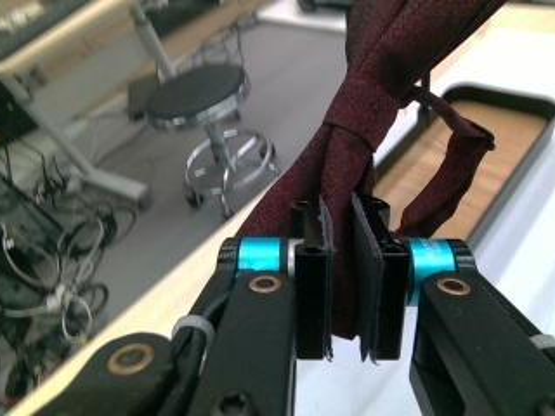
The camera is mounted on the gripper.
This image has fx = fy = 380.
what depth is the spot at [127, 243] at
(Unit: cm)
Its depth is about 141.3 cm.
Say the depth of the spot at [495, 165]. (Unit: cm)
It's roughly 30.4 cm from the lens.
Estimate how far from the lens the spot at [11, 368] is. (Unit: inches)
About 46.5 in from the camera.
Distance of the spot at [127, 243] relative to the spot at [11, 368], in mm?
Around 495 mm, point to point.
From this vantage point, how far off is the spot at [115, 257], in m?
1.380 m.
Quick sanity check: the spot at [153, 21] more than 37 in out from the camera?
yes
